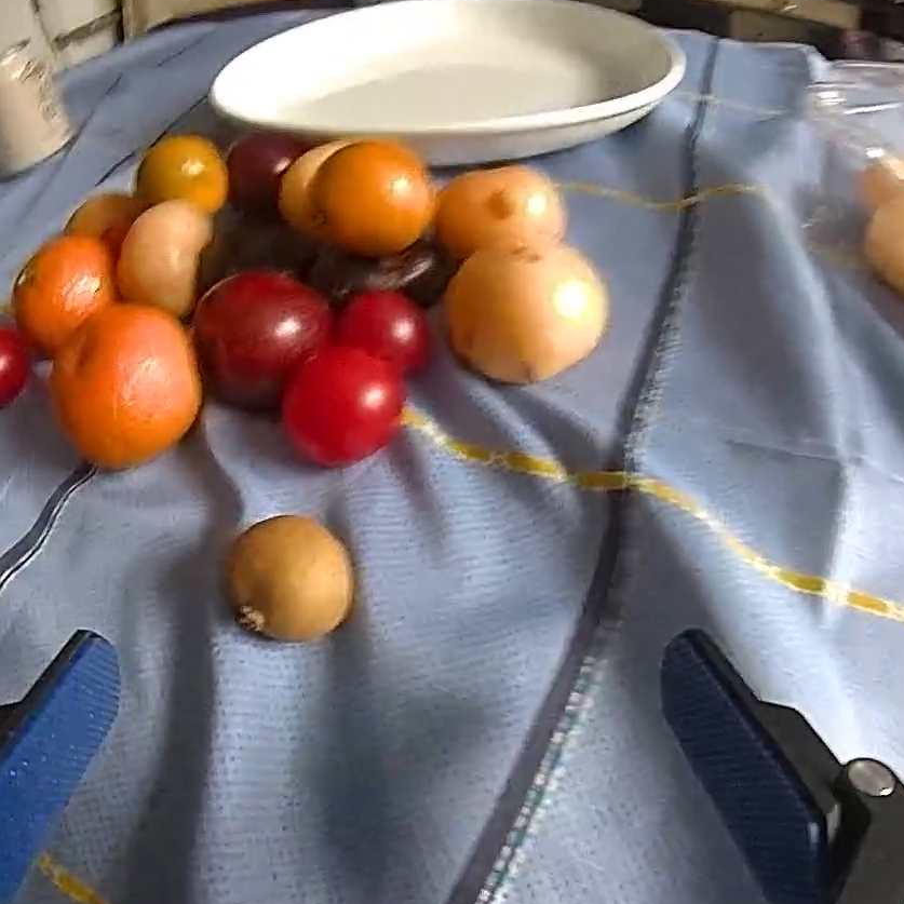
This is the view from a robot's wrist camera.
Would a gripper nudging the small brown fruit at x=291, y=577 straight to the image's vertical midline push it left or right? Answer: right
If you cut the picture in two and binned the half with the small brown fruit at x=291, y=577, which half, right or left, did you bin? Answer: left
